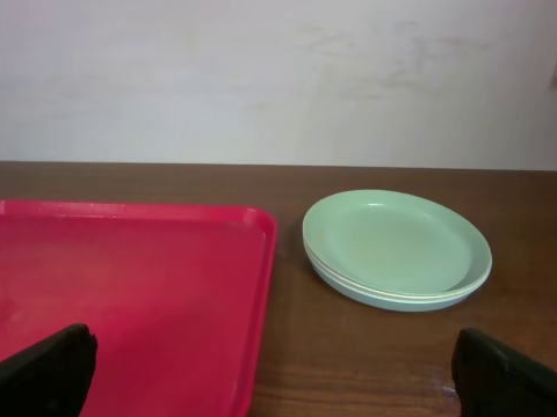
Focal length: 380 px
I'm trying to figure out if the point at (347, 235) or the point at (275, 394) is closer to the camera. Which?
The point at (275, 394).
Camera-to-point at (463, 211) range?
0.48 m.
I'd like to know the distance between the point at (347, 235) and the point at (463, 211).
0.17 m.
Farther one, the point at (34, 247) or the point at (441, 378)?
The point at (34, 247).
